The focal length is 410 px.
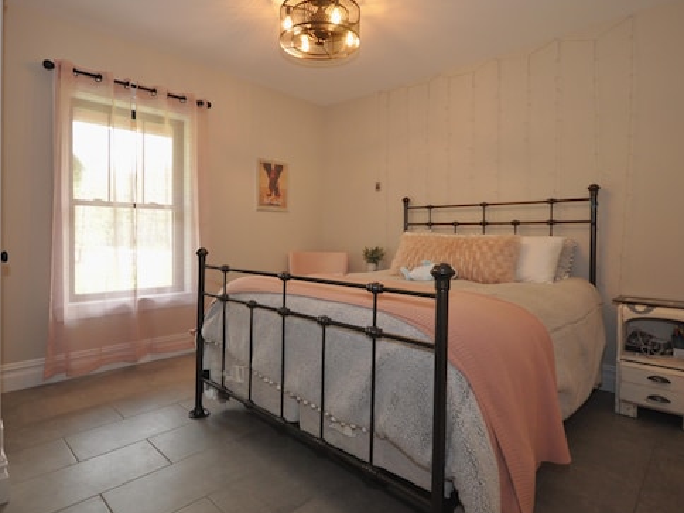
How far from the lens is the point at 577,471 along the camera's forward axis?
6.34 feet

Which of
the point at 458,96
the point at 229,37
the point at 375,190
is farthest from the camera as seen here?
the point at 375,190

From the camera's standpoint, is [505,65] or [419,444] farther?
[505,65]

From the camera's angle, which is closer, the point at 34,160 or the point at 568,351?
the point at 568,351

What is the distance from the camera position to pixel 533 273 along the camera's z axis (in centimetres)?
275

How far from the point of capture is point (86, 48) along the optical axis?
2.77 m

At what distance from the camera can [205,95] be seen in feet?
11.4

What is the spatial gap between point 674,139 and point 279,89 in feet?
10.5

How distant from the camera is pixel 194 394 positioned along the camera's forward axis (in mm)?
2617

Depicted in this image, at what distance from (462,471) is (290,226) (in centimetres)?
335

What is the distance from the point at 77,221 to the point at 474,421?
2794 millimetres

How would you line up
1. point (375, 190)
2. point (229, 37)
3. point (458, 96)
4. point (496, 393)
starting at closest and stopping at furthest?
point (496, 393) < point (229, 37) < point (458, 96) < point (375, 190)

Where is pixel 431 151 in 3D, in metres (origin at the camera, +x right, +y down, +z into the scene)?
(0.81, -0.96, 3.75)

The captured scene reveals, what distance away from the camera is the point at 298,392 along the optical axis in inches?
69.9

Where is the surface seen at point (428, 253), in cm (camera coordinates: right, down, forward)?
(64, -3, 310)

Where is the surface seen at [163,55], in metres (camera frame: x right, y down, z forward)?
(-1.46, -1.64, 3.17)

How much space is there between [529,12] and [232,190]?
8.80 feet

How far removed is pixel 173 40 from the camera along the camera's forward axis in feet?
9.79

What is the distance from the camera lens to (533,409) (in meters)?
1.52

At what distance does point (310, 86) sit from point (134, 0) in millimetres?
1836

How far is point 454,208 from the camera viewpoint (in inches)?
142

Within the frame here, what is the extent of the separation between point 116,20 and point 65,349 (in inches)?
91.3

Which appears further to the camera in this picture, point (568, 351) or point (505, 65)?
point (505, 65)
